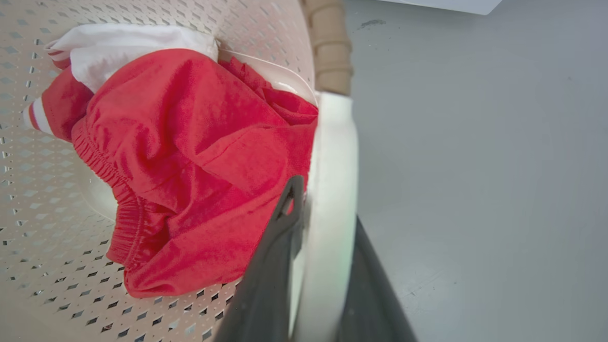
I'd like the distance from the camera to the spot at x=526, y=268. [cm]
Somewhere near 24.0 centimetres.
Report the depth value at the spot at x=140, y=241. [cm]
Maybe 19.6 centimetres.
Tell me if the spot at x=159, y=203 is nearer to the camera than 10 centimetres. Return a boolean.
false
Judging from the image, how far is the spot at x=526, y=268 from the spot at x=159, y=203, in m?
approx 0.341 metres
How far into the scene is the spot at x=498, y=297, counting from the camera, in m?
I'd say 0.244 metres.
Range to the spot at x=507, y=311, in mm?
It's 242 millimetres away.
